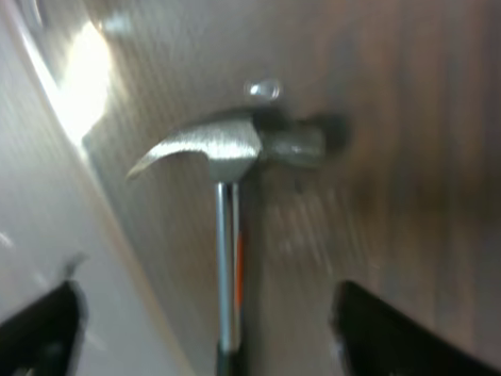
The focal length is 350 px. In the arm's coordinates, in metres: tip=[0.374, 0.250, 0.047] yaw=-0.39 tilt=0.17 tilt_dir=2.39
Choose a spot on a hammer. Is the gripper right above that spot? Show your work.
Hammer: at (241, 136)
Spot straight below the gripper: (225, 225)
Error right in the image ~ 0.006 m
Error up in the image ~ 0.040 m
Image right, in the arm's axes = (cos(yaw), sin(yaw)) = (cos(-0.39), sin(-0.39)) = (0.925, -0.380)
Image up, in the arm's axes = (-sin(yaw), cos(yaw)) = (0.380, 0.925)
Move = error right * image right + error up * image up = 0.006 * (0.925, -0.380) + 0.040 * (0.380, 0.925) = (0.021, 0.035) m
Goal = tip + move = (0.374, 0.250) + (0.021, 0.035) = (0.395, 0.285) m
Length of the move = sqrt(0.021**2 + 0.035**2) = 0.041 m
Lined up (within 0.02 m)? 0.041 >= 0.02, so no
